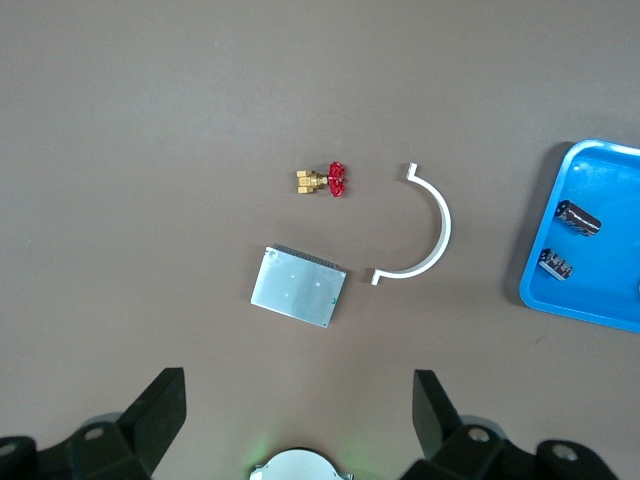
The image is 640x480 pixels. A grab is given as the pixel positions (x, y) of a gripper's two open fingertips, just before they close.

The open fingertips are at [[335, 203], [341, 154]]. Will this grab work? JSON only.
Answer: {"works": true}

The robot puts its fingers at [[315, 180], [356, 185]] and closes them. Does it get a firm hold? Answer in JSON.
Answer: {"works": true}

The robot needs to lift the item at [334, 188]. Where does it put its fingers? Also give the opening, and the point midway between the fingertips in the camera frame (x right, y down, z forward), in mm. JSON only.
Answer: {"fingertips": [[322, 178], [349, 178]], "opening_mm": 42, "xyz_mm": [20, -100, 593]}

